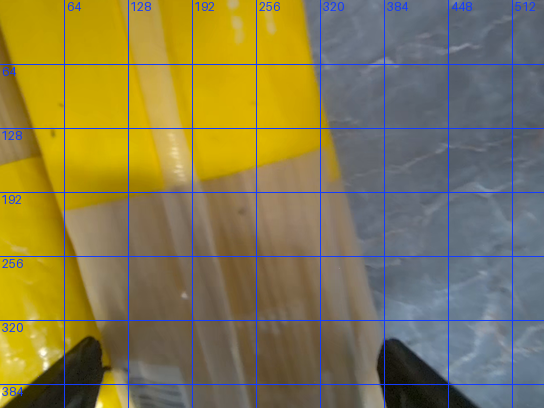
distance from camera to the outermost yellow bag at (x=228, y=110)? 7.3 cm.
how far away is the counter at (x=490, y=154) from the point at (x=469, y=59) 3.9 cm.
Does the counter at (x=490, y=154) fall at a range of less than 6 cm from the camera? No.
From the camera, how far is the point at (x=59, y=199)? 8.2 cm.
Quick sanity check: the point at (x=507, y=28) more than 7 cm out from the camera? Yes.
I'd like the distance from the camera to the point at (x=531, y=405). 16.1 cm.
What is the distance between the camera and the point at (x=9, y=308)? 9.4 cm.
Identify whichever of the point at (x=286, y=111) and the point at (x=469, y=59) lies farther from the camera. The point at (x=469, y=59).
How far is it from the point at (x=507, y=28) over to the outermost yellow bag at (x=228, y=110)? 12.7 cm.
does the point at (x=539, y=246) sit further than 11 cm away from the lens Yes.
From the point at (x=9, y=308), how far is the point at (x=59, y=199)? 4.8 cm.
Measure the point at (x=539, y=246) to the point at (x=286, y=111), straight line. 14.2 cm.
